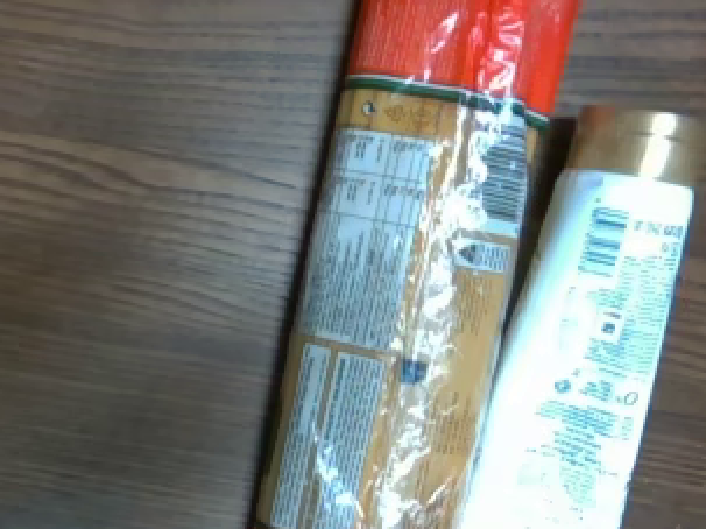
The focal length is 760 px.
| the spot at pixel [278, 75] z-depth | 32 centimeters. |
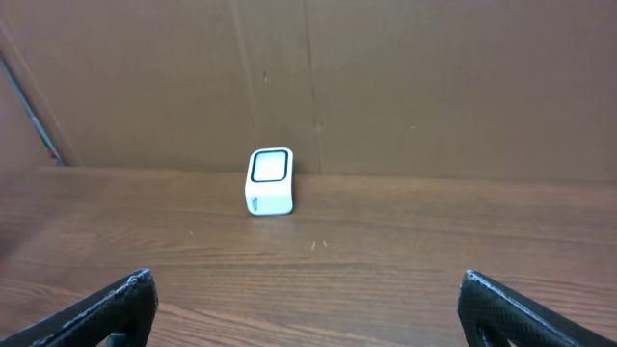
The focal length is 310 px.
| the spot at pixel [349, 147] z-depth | 68 centimeters. |
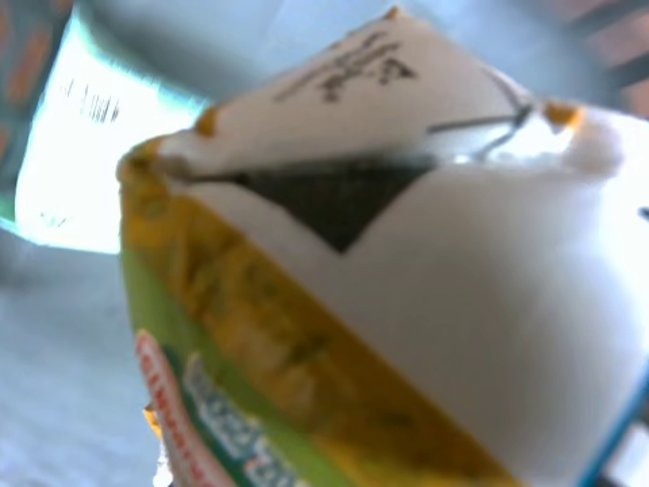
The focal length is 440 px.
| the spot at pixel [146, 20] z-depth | 16 centimeters. |
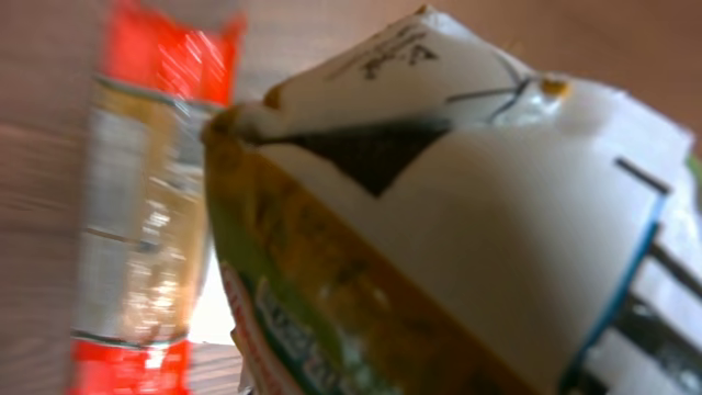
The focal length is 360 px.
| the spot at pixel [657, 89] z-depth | 46 centimeters. |
